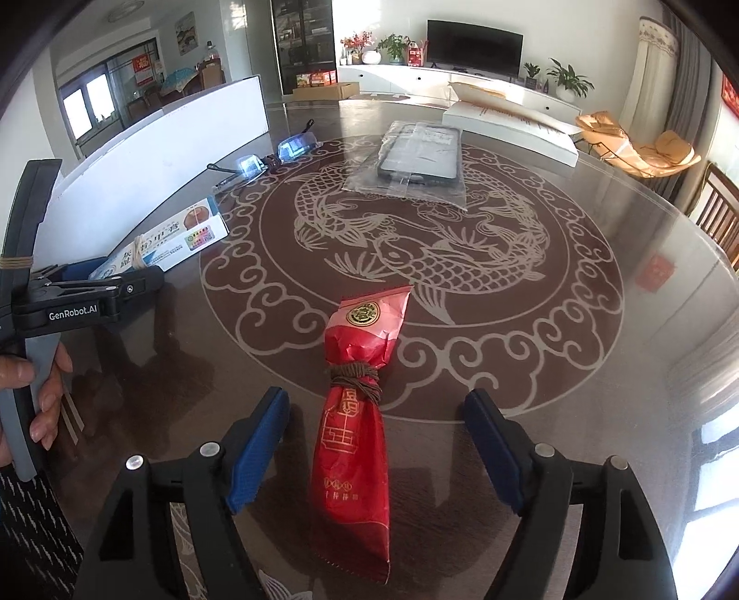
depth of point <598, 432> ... 10.6 cm
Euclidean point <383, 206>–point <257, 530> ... 22.4 cm
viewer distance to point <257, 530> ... 9.0 cm
